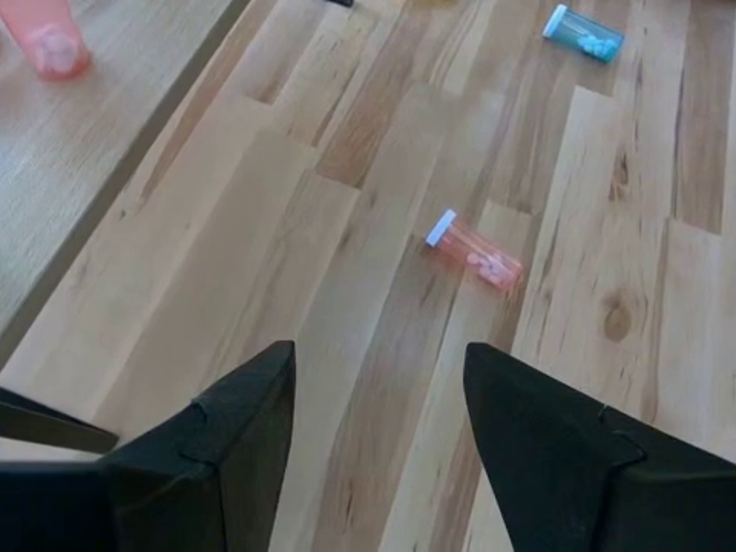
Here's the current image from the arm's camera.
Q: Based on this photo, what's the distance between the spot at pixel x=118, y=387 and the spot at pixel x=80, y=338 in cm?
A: As the crow flies, the spot at pixel x=118, y=387 to the spot at pixel x=80, y=338 is 4.0 centimetres.
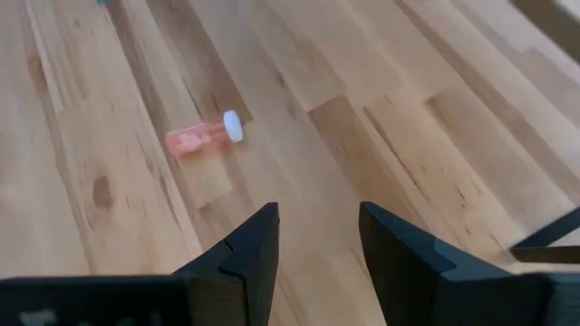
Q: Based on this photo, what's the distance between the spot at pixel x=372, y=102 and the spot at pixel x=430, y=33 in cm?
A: As the crow flies, the spot at pixel x=372, y=102 to the spot at pixel x=430, y=33 is 9.3 centimetres.
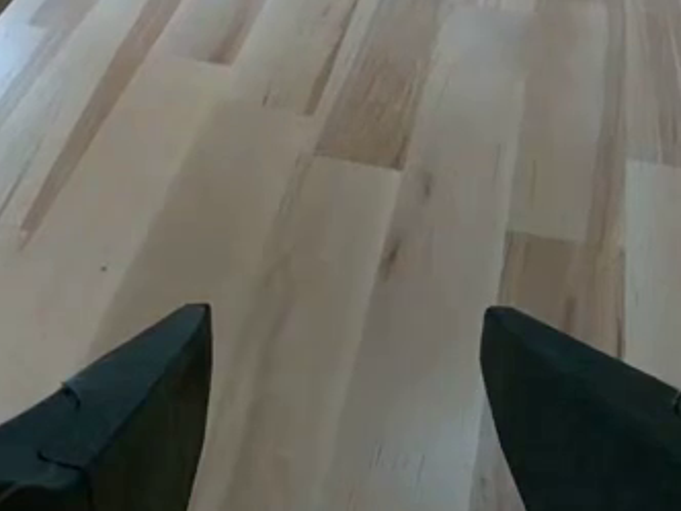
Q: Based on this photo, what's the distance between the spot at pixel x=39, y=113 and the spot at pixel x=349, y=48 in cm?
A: As the crow flies, the spot at pixel x=39, y=113 to the spot at pixel x=349, y=48 is 14.6 centimetres.
